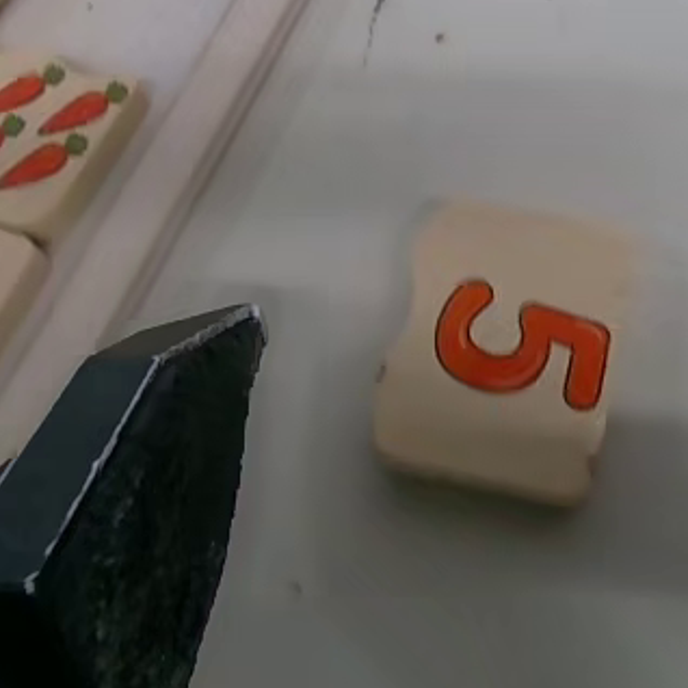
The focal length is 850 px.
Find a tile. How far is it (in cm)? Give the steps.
Location: (494, 388)
Endpoints: (405, 328), (608, 372)
Size in pixels = √((608 - 405)² + (372 - 328)²) = 208 px
Actual size ≈ 2.6 cm
Distance from the camera = focal length × actual size / size in pixels = 850 × 2.6 / 208 = 10.6 cm
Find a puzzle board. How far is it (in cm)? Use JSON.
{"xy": [156, 5], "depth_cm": 13.6}
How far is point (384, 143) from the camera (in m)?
0.122
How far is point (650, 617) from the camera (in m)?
0.091
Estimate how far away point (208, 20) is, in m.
0.133
